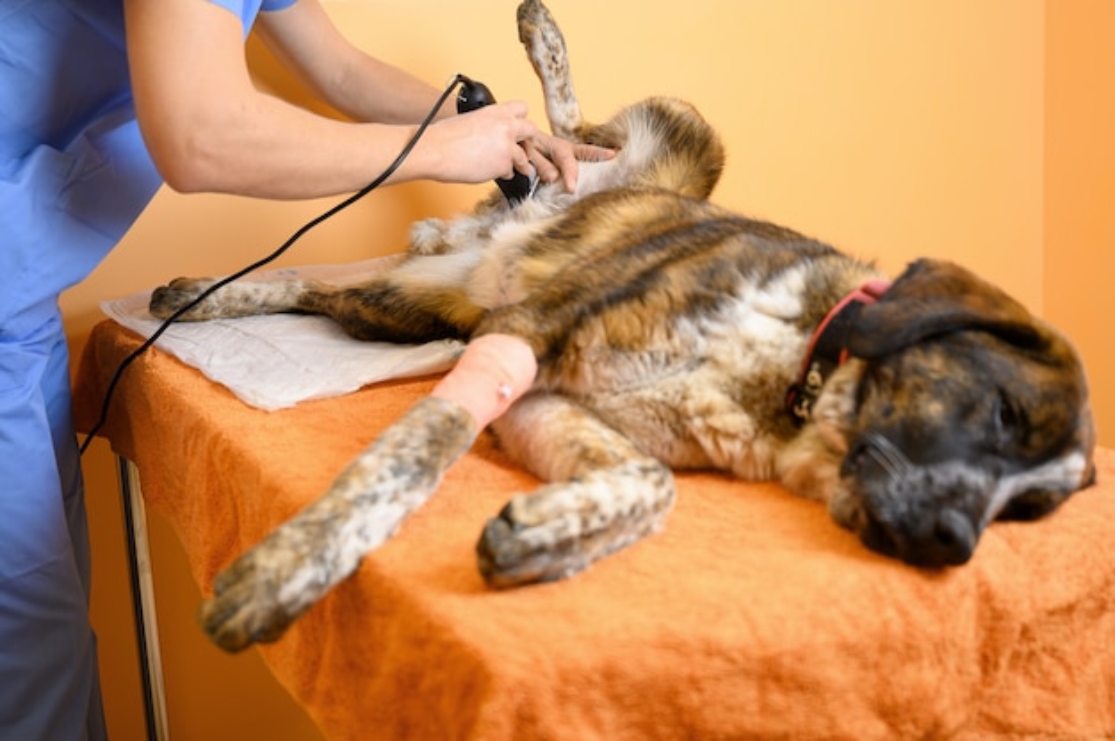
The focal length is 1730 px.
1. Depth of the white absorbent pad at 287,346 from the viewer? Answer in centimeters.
246.7 cm
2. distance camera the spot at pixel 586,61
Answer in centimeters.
330.7 cm
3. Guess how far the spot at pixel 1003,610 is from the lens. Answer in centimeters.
179.3 cm
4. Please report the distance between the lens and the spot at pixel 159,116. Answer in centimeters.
206.3 cm
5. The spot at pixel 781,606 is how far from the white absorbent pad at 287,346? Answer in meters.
1.013 m
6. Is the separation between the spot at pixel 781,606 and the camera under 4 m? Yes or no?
Yes
